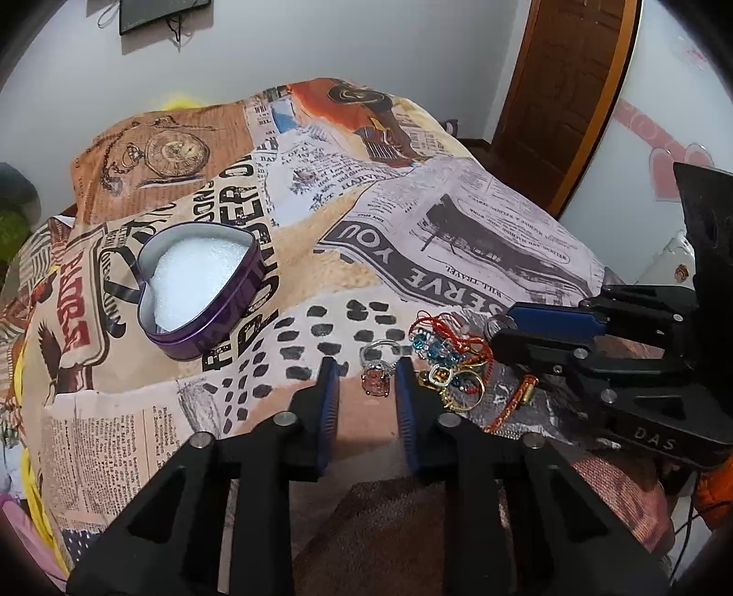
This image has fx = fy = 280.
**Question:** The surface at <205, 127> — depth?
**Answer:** 444 mm.

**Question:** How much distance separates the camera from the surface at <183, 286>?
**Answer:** 165 mm.

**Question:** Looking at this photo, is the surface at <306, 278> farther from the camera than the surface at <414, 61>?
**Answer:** No.

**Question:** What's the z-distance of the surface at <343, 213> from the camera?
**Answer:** 215 mm.

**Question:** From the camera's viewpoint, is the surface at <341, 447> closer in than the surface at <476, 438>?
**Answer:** No.

